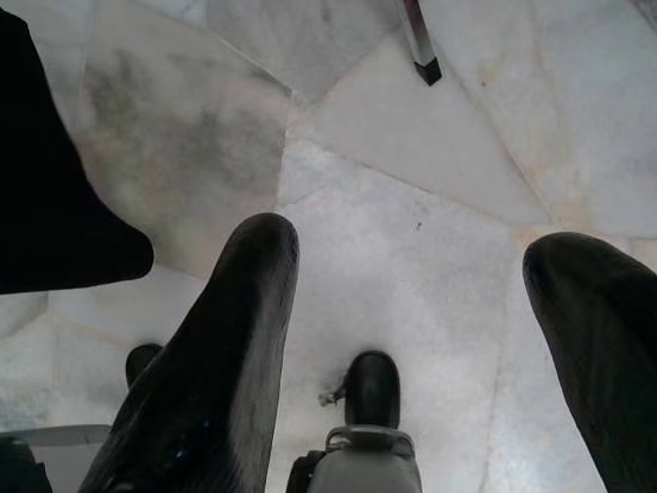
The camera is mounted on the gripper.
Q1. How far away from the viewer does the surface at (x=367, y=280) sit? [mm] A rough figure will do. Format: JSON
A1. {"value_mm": 612}

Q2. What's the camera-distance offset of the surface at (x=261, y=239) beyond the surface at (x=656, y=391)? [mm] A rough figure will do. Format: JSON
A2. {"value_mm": 26}

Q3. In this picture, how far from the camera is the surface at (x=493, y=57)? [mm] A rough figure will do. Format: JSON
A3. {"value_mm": 617}

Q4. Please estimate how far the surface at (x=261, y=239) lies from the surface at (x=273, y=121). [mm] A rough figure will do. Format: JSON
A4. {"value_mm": 576}

